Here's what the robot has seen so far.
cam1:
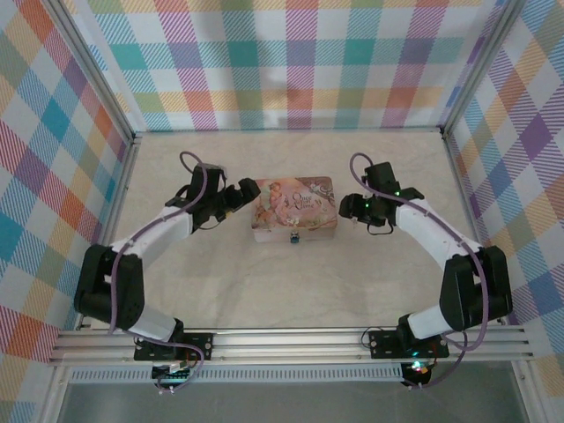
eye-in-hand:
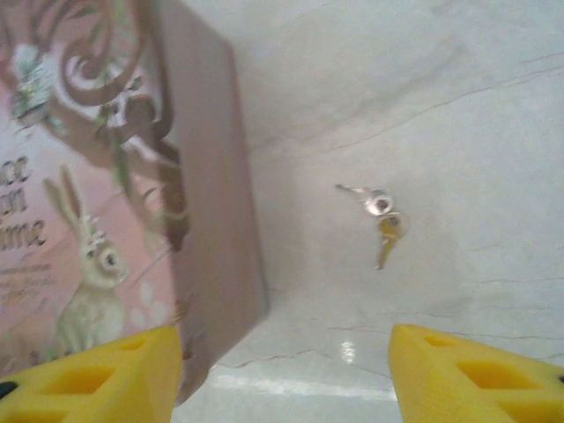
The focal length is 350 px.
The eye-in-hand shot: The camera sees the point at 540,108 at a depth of 15.2 cm.
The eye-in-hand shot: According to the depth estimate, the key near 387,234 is 17.8 cm from the camera.
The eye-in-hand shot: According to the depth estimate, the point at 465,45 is 16.1 cm from the camera.
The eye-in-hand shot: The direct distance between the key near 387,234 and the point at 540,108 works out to 8.7 cm.
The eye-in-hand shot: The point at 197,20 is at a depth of 16.6 cm.
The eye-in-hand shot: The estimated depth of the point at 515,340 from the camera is 16.0 cm.
